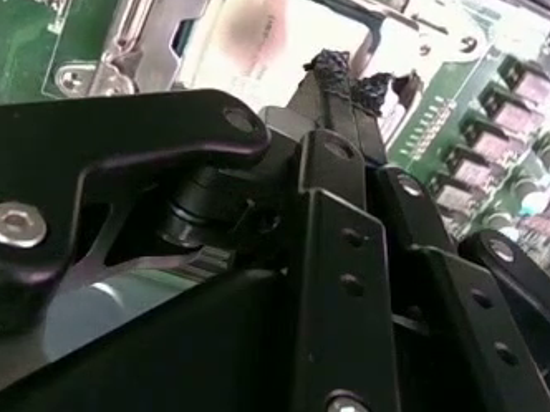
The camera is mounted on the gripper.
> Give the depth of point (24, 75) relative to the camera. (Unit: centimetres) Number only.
18.0
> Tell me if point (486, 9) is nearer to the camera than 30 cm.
yes
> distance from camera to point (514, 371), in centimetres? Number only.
8.2
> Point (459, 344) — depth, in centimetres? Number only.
8.5
